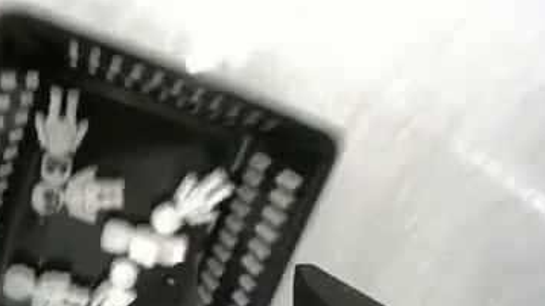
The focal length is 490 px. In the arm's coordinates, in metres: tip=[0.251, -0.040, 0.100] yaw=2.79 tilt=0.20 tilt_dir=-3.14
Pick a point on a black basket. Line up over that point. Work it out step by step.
Black basket: pixel (175, 127)
Spot straight below the gripper: (183, 181)
Offset right in the image ≈ -0.003 m
Offset up in the image ≈ 0.021 m
Image right, in the arm's axes = (cos(yaw), sin(yaw)) = (cos(2.79), sin(2.79)) = (-0.939, 0.344)
Image up, in the arm's axes = (-sin(yaw), cos(yaw)) = (-0.344, -0.939)
Move = offset right · image right + offset up · image up = -0.003 · (-0.939, 0.344) + 0.021 · (-0.344, -0.939) = (-0.004, -0.021) m
Target = tip + move = (0.251, -0.040) + (-0.004, -0.021) = (0.247, -0.061) m
Distance to move = √((-0.004)² + (-0.021)²) = 0.021 m
Lined up before the move (within 0.02 m)? 0.021 ≥ 0.02, so no
